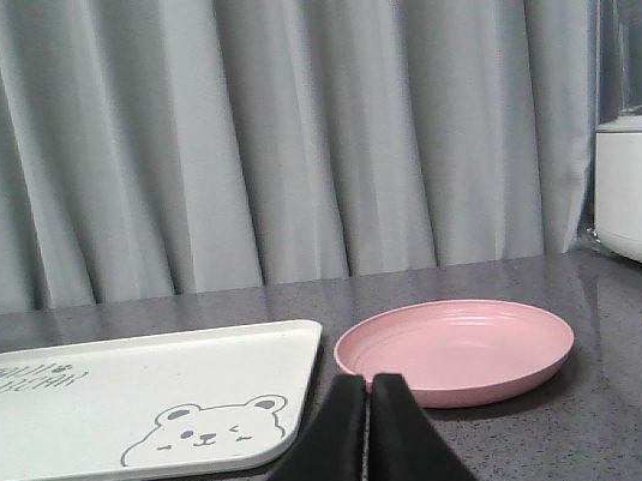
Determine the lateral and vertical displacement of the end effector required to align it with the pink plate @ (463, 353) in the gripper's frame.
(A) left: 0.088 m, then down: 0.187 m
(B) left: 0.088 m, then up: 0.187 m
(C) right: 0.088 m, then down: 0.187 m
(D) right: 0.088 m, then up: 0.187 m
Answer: C
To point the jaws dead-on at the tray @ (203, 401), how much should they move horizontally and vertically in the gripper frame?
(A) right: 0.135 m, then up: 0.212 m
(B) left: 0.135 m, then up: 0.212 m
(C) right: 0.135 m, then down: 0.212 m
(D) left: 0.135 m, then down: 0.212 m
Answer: D
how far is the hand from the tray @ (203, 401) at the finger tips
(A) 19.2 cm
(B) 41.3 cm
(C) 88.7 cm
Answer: B
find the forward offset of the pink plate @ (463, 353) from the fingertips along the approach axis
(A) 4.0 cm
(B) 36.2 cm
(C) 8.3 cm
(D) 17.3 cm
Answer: B
